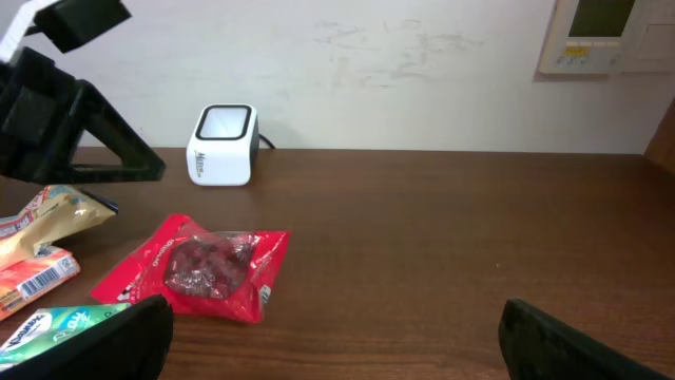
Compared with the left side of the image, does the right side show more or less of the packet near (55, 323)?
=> less
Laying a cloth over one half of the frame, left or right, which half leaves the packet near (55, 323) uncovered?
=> right
